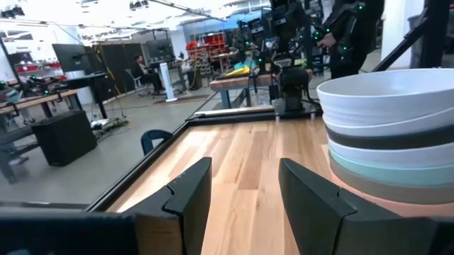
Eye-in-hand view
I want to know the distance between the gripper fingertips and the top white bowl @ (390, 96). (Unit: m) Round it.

That's about 0.17 meters.

